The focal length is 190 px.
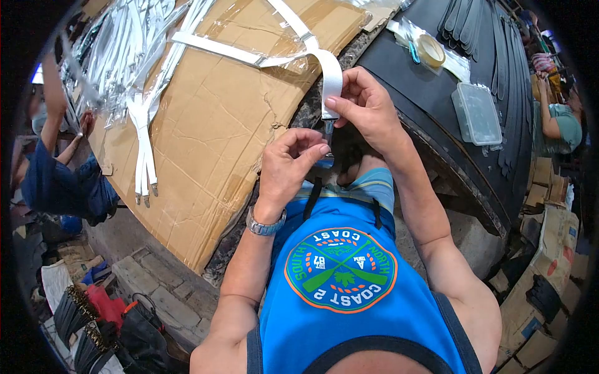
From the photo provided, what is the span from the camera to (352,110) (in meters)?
0.217

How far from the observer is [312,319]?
19.8 cm

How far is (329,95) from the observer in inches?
8.98

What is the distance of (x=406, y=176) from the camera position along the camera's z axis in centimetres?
24.7

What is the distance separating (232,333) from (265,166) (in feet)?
0.786

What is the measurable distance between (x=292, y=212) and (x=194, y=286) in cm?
136.4

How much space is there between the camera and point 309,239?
0.355 m

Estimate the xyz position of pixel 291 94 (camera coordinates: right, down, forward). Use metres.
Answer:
(-0.022, -0.193, 0.328)

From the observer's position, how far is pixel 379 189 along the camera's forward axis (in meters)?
0.557

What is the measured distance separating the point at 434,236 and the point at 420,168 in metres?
0.148

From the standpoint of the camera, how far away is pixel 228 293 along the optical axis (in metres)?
0.304

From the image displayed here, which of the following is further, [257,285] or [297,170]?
[257,285]

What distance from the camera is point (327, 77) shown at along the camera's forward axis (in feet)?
0.666

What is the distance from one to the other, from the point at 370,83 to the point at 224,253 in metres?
0.430

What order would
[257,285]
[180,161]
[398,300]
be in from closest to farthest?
[398,300] → [257,285] → [180,161]

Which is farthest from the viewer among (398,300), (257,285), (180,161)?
(180,161)

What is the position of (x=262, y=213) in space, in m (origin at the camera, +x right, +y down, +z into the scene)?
(-0.059, 0.026, 0.275)

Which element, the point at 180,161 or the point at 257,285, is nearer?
the point at 257,285

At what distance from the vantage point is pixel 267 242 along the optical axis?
0.306 metres

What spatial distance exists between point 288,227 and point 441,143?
1.482 feet

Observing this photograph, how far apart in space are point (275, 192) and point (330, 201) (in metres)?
0.270

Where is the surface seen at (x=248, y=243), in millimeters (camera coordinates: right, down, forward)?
(-89, 78, 297)
